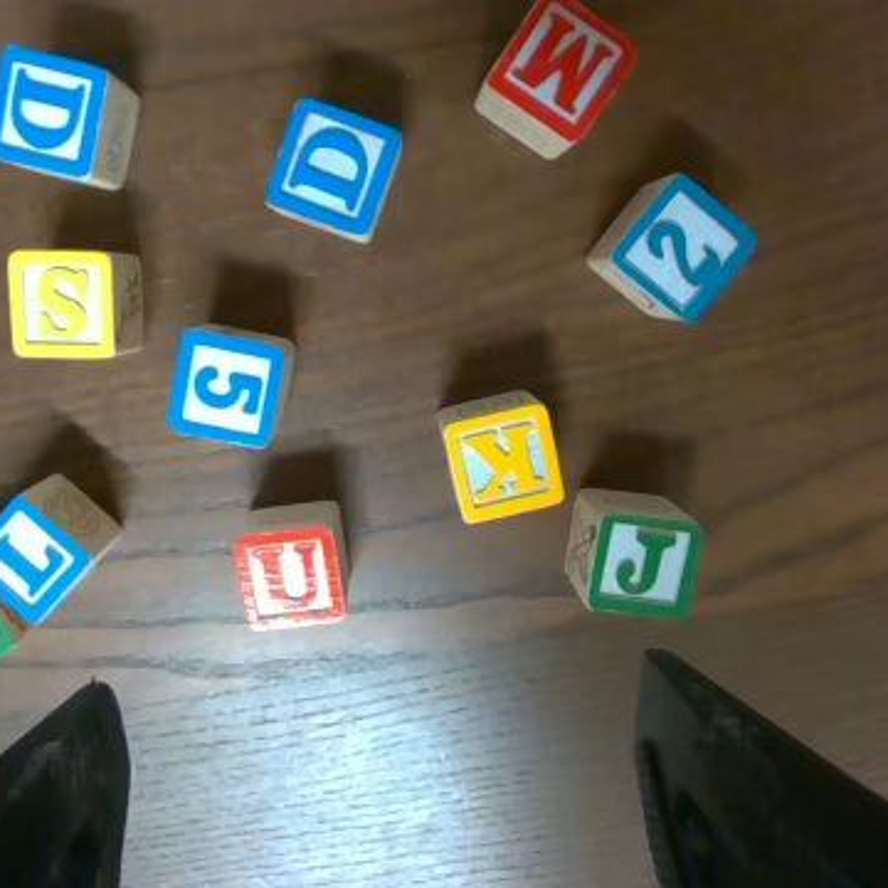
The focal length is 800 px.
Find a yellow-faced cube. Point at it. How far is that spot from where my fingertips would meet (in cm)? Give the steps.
Where the fingertips would meet: pixel (353, 734), depth ~ 9.5 cm
Yellow-faced cube: pixel (75, 287), depth ~ 22.5 cm
Forward = object depth - fingertip depth = 22.5 - 9.5 = 13.0 cm
Right of the fingertips ~ -7.9 cm
Down from the fingertips ~ -7.8 cm
Straight-line distance = sqrt(forward**2 + right**2 + down**2) = sqrt(13.0**2 + (-7.9)**2 + (-7.8)**2) = 17.1 cm
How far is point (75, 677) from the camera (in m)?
0.28
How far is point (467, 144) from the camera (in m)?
0.24
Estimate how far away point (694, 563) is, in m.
0.23
